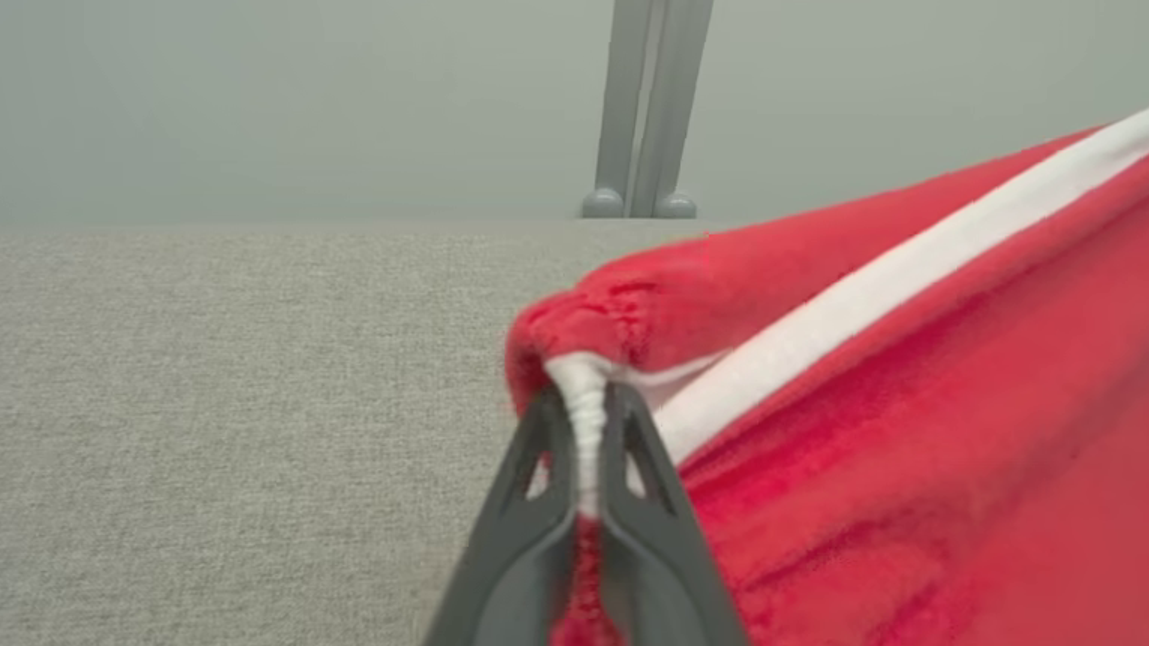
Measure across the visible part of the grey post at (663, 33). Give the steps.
Real size ≈ 7.9 cm
Endpoints: (611, 27), (705, 39)
Size in pixels = √((705 − 611)² + (39 − 27)²) = 95 px
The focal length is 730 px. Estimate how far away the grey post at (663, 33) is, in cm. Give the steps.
Depth = focal length × real size / size in pixels = 730 × 7.9 / 95 = 60.7 cm
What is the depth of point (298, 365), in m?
0.259
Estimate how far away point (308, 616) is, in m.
0.184
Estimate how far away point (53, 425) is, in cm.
22.9
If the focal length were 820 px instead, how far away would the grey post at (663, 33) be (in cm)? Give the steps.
Depth = focal length × real size / size in pixels = 820 × 7.9 / 95 = 68.2 cm
